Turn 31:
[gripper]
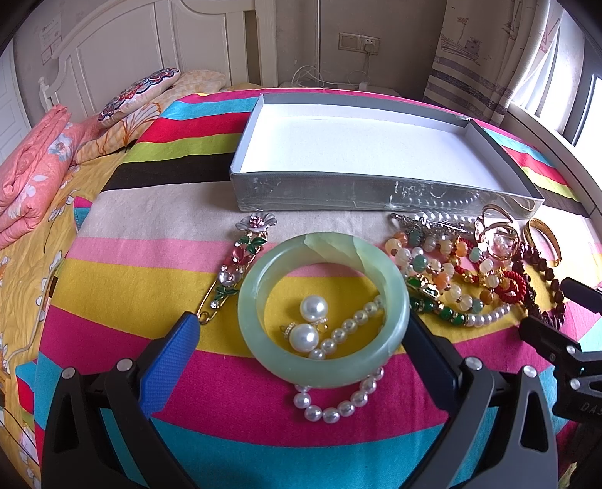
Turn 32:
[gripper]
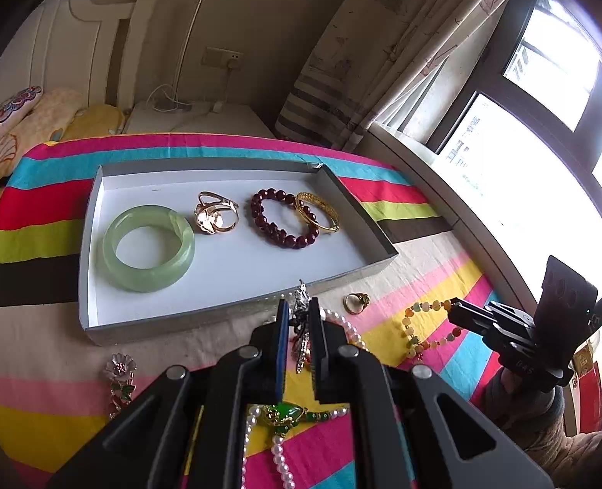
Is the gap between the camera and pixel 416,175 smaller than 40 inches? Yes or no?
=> Yes
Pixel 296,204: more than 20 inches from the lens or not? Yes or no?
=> No
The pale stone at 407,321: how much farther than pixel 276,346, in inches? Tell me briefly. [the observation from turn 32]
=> Relative to the camera, the pale stone at 407,321 is deeper than pixel 276,346 by 5.6 inches.
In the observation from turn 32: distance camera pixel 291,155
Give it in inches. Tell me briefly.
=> The z-distance from the camera to pixel 291,155 is 15.1 inches.
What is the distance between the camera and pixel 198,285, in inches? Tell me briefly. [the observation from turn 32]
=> From the lens, pixel 198,285 is about 6.6 inches away.
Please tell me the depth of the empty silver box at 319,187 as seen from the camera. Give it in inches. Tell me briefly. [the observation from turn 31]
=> The camera sees the empty silver box at 319,187 at a depth of 5.6 inches.
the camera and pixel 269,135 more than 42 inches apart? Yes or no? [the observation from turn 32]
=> No
